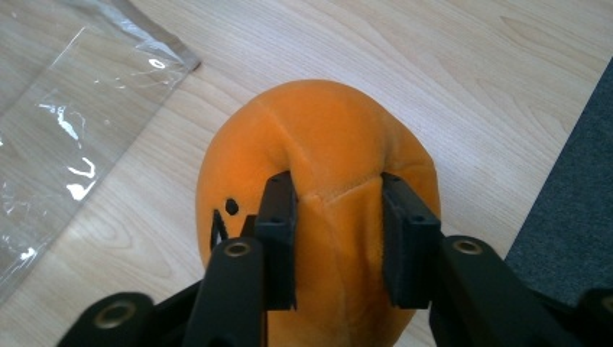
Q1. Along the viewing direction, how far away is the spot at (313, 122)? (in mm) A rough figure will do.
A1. Looks like 95 millimeters.

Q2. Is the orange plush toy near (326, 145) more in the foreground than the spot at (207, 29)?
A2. yes

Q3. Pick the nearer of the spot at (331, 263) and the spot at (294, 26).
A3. The spot at (331, 263) sits closer.

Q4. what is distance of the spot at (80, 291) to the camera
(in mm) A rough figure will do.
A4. Estimated at 219 millimeters.

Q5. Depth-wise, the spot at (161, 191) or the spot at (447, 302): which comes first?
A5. That's the spot at (447, 302).

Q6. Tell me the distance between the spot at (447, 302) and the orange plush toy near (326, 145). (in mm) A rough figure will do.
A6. They're about 49 millimeters apart.

